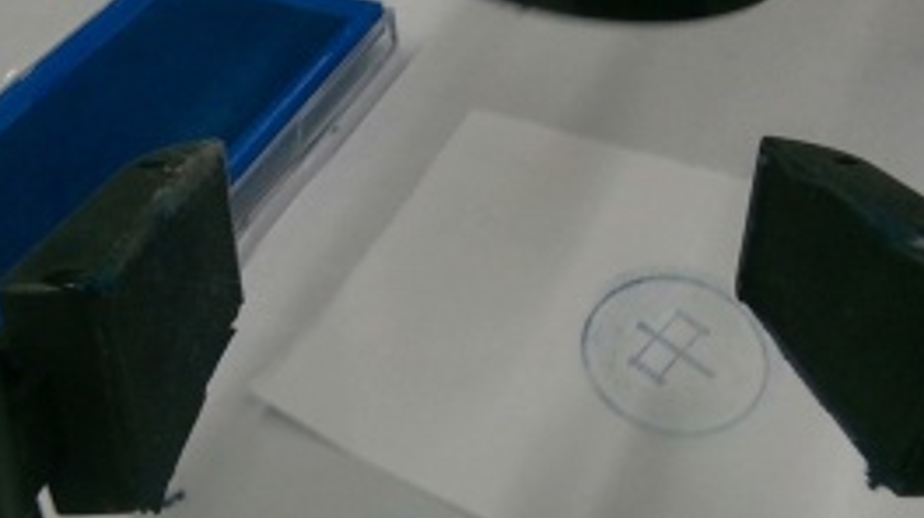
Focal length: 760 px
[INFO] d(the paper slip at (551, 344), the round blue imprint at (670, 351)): 1 in
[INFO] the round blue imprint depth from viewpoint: 7 in
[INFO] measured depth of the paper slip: 7 in
